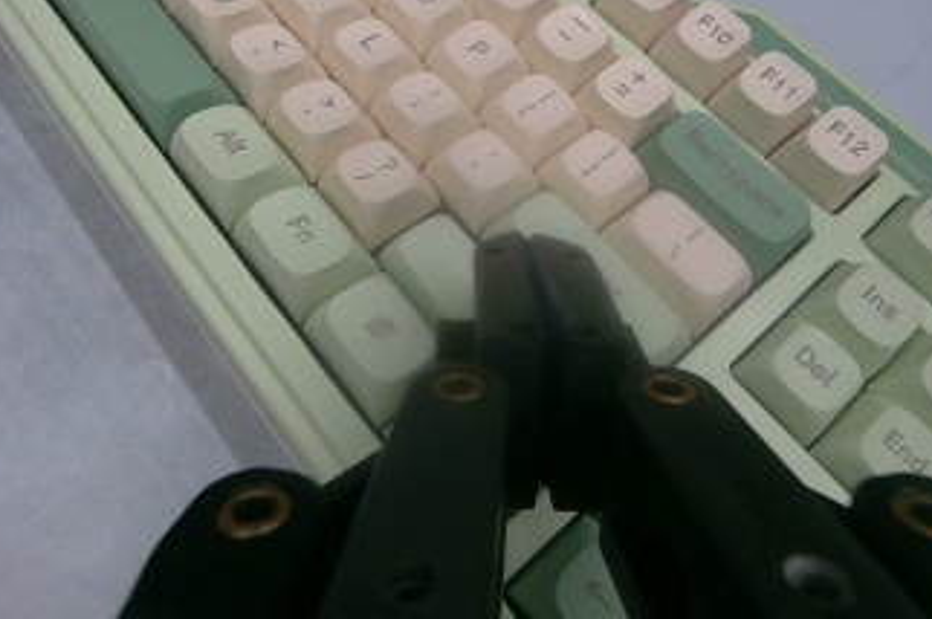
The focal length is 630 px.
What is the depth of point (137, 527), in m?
0.110
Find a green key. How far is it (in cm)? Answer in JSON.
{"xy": [699, 163], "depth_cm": 12.8}
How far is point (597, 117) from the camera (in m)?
0.135
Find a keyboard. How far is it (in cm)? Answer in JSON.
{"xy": [348, 96], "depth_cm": 12.8}
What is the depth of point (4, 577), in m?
0.103
